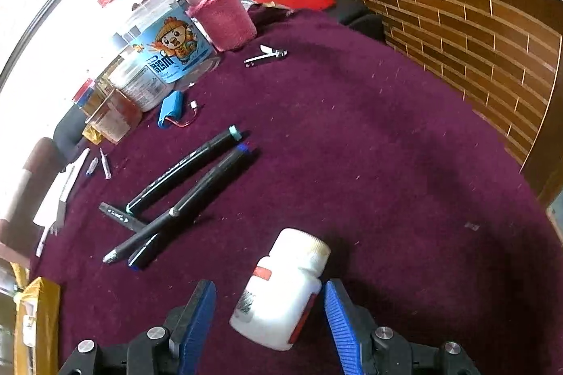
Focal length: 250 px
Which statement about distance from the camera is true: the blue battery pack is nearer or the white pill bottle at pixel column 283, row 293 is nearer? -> the white pill bottle is nearer
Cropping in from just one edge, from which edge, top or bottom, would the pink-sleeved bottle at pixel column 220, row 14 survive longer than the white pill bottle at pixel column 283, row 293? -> bottom
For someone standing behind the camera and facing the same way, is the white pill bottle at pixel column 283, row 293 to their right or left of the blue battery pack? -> right
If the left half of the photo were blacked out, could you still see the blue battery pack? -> no
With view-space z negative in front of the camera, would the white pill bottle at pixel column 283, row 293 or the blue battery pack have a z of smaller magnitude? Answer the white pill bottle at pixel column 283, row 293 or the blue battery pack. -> the white pill bottle
